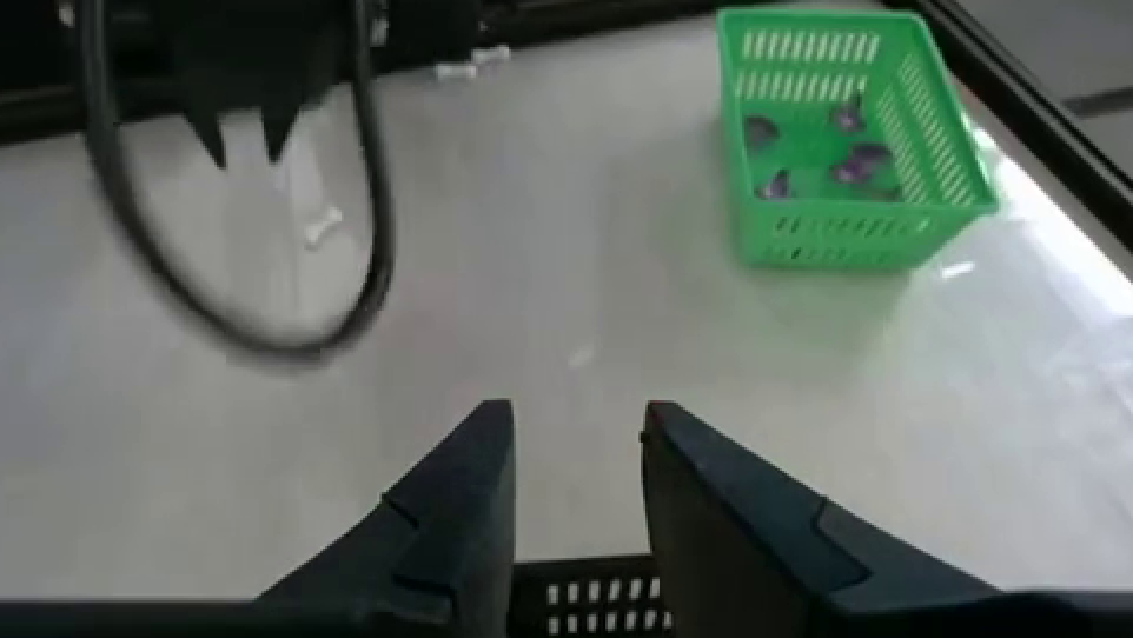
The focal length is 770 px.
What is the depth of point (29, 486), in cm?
32.1
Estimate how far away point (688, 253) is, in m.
0.392
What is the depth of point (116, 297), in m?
0.382
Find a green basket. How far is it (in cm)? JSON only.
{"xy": [806, 60], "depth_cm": 43.3}
